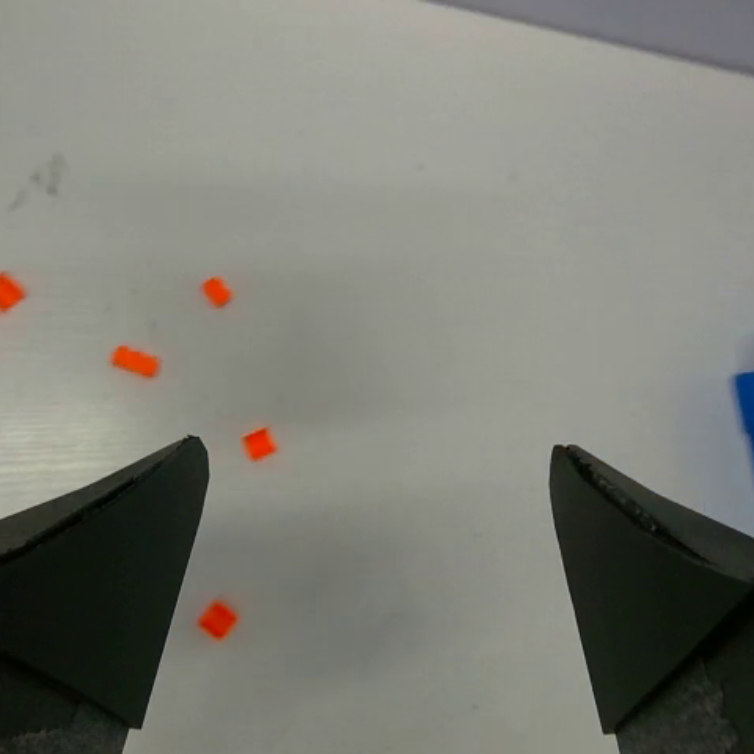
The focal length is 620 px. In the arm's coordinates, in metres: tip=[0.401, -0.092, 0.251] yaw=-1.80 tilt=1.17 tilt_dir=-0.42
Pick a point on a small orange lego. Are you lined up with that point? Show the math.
Small orange lego: pixel (220, 616)
Going straight down, the gripper lands at: (227, 498)
Offset right in the picture: about 0.001 m
Offset up in the picture: about -0.066 m
Picture right, in the arm's axes = (cos(yaw), sin(yaw)) = (cos(-1.80), sin(-1.80)) = (-0.227, -0.974)
Picture up, in the arm's axes = (-sin(yaw), cos(yaw)) = (0.974, -0.227)
Move = offset right * picture right + offset up * picture up = 0.001 * (-0.227, -0.974) + (-0.066) * (0.974, -0.227) = (-0.065, 0.014) m
Target = tip + move = (0.401, -0.092) + (-0.065, 0.014) = (0.336, -0.078) m
Distance to move = sqrt((-0.065)^2 + 0.014^2) = 0.066 m
Lined up (within 0.02 m)? 0.066 >= 0.02, so no
